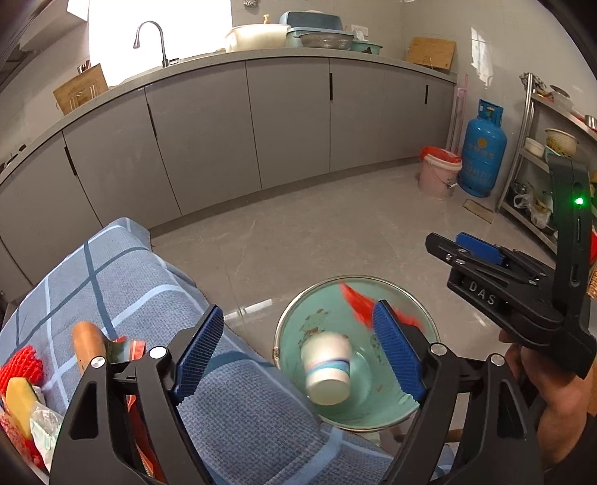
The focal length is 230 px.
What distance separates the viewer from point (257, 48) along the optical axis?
0.702 metres

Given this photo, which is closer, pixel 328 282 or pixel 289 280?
pixel 328 282

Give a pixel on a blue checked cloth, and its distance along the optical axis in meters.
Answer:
[123,287], 0.204 meters

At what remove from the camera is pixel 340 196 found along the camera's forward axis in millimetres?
1229

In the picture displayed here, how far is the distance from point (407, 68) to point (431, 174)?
69.4 centimetres

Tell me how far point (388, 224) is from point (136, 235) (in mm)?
1013

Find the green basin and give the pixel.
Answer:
(299,321)

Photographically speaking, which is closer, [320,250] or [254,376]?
[254,376]

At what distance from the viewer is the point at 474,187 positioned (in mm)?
1186

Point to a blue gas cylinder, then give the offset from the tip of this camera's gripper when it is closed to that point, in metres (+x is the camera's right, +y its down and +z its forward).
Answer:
[483, 149], offset (1.176, -0.630, 0.858)

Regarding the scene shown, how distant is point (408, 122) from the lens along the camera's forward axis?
4.107 feet

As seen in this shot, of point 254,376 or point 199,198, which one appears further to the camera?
point 199,198

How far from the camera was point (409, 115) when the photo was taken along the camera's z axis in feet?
3.982

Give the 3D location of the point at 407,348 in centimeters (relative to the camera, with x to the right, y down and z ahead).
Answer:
(4.3, 3.9, 7.4)

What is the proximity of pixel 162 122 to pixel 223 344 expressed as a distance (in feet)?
3.072

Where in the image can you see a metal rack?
(538, 161)

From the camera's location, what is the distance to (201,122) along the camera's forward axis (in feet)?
2.646

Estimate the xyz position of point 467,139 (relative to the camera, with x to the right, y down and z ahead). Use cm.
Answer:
(112.4, -69.0, 107.6)

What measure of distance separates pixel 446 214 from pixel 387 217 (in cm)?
38.0

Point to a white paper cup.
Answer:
[327, 369]

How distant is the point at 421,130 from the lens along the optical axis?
134.3 cm

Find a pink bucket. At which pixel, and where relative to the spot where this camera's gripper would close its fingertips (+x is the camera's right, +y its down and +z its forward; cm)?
(438, 174), offset (80.8, -43.5, 94.6)

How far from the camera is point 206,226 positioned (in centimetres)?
109.7
